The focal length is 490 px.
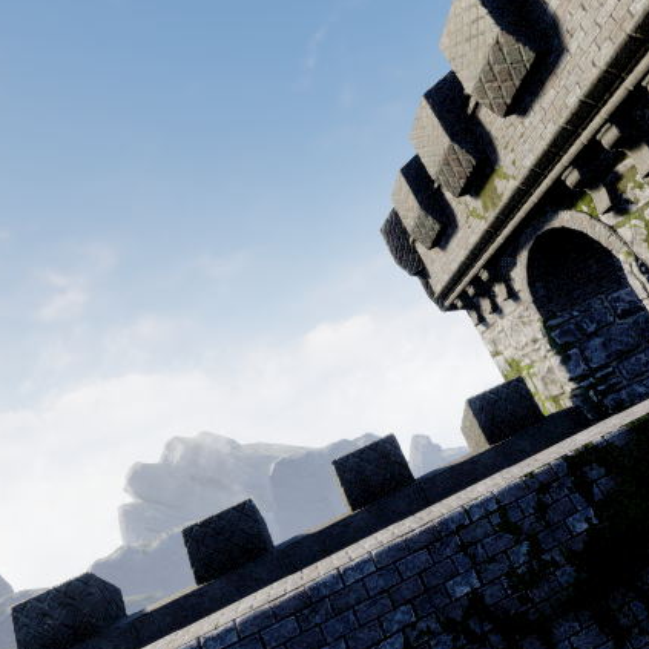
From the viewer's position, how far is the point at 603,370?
32.8ft

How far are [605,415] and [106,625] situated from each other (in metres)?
9.91

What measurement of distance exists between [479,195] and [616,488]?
607cm

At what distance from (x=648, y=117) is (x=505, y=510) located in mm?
5265

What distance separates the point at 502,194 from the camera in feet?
29.6

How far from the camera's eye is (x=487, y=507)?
220 inches

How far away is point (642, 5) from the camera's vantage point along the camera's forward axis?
5.09 metres

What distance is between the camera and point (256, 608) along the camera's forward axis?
17.4ft

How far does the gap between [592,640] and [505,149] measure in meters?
7.04

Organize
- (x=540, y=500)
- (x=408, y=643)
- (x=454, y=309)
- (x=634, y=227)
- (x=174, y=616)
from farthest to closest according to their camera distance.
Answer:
(x=454, y=309) → (x=174, y=616) → (x=634, y=227) → (x=540, y=500) → (x=408, y=643)

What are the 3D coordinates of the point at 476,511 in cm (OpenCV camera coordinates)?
(167, 200, 558)

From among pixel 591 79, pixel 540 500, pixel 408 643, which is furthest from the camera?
pixel 591 79

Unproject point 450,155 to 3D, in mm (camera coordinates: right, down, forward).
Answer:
(2479, -3356, 9326)

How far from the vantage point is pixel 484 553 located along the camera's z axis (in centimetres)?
546

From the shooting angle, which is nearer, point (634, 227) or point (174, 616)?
point (634, 227)

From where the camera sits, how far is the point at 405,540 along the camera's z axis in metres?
5.47

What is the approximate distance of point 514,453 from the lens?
970 cm

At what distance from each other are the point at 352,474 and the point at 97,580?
4.92 metres

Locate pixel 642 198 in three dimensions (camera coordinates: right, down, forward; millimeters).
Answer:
(4508, -1817, 6771)

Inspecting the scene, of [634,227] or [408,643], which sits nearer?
[408,643]

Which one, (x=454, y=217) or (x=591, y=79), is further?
(x=454, y=217)

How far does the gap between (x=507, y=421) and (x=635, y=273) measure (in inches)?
160

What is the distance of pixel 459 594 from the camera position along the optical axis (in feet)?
17.5
